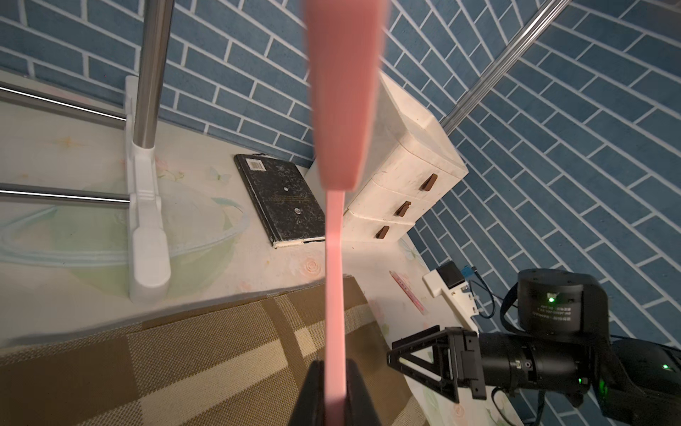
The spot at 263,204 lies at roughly 17.3 in from the camera.
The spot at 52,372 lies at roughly 7.3 in from the camera.
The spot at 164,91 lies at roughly 17.9 in from the camera.
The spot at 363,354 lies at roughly 14.1 in from the camera.
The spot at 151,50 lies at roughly 10.0 in from the camera.
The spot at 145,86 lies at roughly 10.9 in from the camera.
